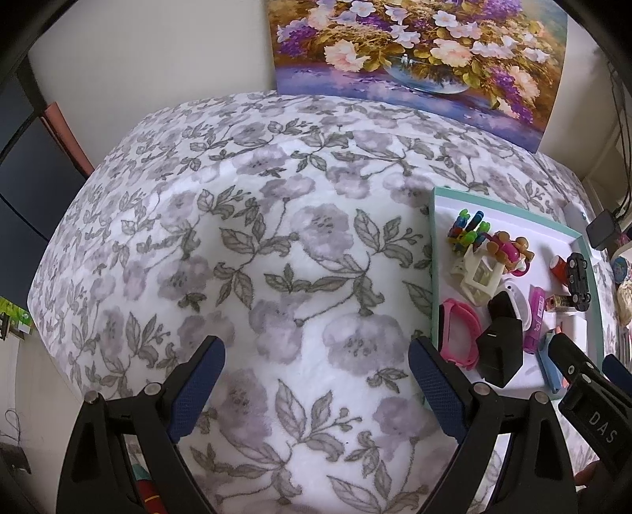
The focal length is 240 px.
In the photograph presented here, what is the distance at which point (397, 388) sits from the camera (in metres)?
0.185

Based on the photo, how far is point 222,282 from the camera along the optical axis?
24.2cm

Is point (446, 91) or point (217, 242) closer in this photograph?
point (217, 242)

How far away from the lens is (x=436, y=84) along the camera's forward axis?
0.309m

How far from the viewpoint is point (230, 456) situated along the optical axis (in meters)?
0.165

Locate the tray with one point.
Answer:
[437, 256]

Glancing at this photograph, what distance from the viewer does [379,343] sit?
0.204 meters

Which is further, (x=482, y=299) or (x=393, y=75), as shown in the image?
(x=393, y=75)

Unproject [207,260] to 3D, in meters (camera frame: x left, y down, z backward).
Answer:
(0.121, -0.012, -0.255)

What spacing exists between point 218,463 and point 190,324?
0.478 ft

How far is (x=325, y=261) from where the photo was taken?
24.3 centimetres

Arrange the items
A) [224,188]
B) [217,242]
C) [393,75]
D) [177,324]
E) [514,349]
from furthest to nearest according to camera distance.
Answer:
[393,75] > [224,188] > [217,242] > [177,324] > [514,349]

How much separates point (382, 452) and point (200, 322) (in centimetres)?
21.4

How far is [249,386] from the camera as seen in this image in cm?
19.5

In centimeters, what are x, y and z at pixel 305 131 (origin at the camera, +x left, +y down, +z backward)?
(1.5, -22.9, -34.8)

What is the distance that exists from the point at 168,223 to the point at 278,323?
214 millimetres

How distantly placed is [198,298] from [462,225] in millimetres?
281

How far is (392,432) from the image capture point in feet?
0.551
